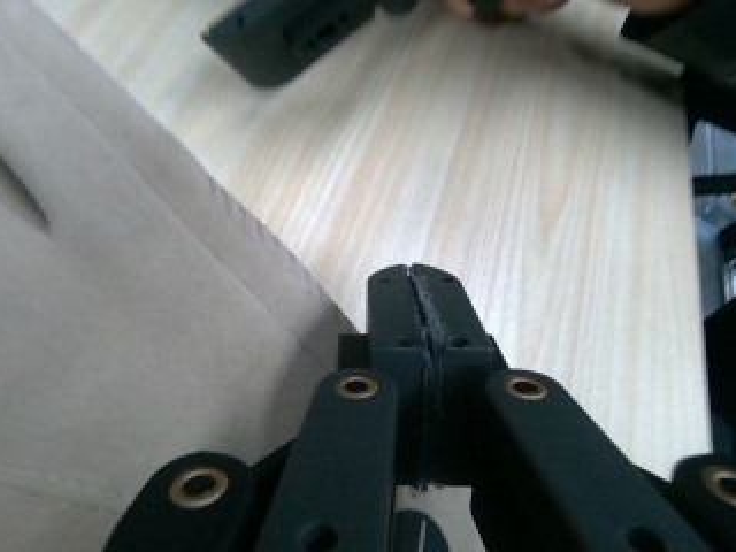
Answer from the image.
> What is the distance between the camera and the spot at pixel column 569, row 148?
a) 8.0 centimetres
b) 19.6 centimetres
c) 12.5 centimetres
b
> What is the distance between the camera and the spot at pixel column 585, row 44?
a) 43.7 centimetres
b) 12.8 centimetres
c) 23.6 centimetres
c
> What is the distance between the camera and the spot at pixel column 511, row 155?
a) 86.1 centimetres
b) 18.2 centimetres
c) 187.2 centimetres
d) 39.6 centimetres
b
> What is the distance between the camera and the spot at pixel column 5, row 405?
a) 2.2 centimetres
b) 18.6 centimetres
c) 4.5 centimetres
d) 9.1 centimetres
d
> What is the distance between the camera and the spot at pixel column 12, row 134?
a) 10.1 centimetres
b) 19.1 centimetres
a
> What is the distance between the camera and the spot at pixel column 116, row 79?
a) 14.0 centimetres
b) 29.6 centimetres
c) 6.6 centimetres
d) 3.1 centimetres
a
